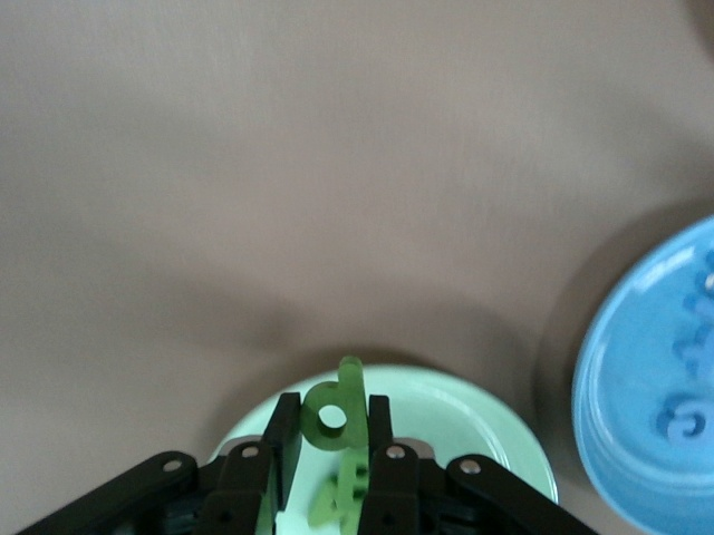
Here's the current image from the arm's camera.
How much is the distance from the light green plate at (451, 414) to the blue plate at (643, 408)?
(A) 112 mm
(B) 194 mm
A

